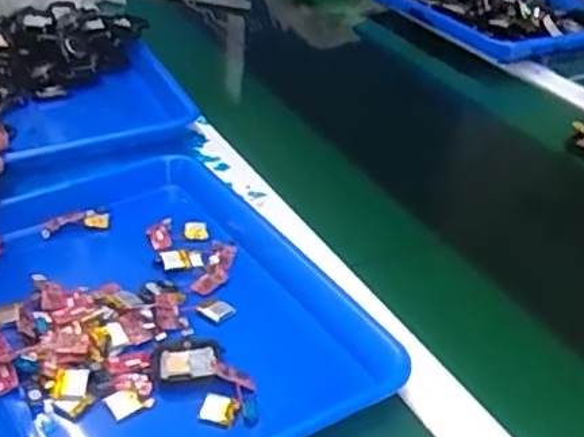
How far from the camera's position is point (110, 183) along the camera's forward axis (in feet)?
2.202

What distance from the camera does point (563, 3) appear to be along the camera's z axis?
3.475ft

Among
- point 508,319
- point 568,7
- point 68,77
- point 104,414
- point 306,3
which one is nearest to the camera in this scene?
point 104,414

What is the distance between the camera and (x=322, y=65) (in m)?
1.401

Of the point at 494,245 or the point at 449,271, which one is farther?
the point at 494,245

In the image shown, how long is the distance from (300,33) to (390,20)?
0.906ft

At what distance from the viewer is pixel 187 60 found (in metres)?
1.048

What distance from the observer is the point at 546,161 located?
47.92 inches

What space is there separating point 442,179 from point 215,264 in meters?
0.810

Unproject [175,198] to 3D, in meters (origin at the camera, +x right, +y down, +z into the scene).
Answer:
(-0.102, -0.017, 0.681)

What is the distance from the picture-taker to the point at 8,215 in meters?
0.627

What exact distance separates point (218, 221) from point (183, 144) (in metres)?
0.146

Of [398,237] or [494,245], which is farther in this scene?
[494,245]

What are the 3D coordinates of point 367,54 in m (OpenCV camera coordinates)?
(0.130, -0.283, 1.366)

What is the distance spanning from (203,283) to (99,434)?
0.478 feet

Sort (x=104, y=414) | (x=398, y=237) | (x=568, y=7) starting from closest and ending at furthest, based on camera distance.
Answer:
(x=104, y=414) → (x=398, y=237) → (x=568, y=7)

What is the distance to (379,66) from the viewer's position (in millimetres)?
1371

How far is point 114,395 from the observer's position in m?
0.481

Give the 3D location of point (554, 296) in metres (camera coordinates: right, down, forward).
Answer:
(0.453, 0.135, 1.341)

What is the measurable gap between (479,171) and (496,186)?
0.039 m

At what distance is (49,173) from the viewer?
71.4cm

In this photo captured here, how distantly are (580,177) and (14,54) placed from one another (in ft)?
2.782

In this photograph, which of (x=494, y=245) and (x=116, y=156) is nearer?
(x=116, y=156)
